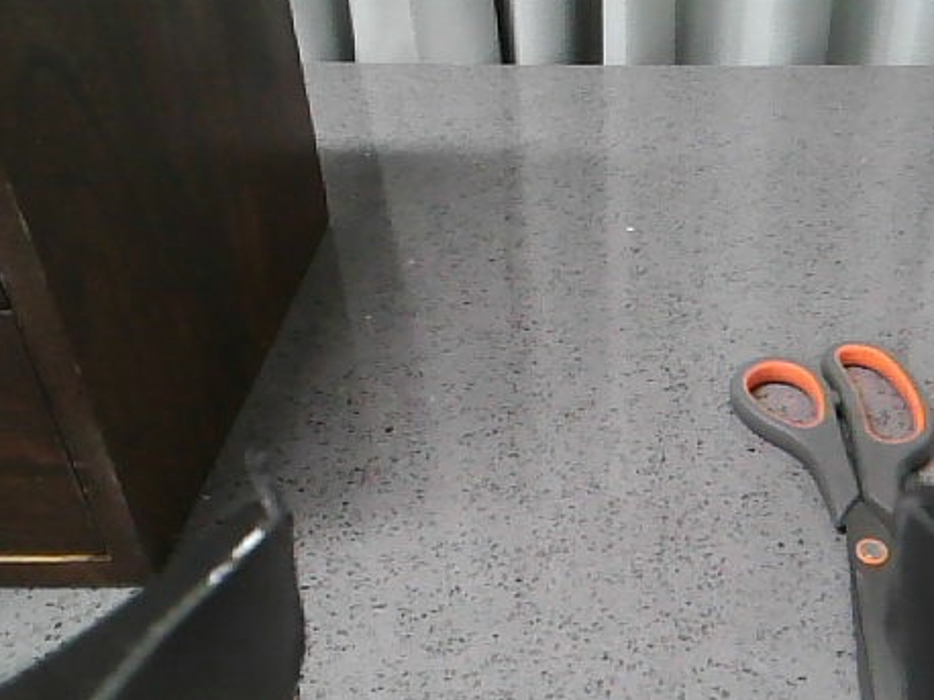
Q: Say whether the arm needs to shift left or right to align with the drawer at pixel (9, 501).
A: Pretty sure it's left.
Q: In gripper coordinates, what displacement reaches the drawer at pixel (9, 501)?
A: Move the gripper 18.4 cm to the left, 10.4 cm down and 18.0 cm forward.
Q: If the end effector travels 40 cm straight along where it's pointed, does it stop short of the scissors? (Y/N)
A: N
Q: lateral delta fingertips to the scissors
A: From here, 10.2 cm to the right.
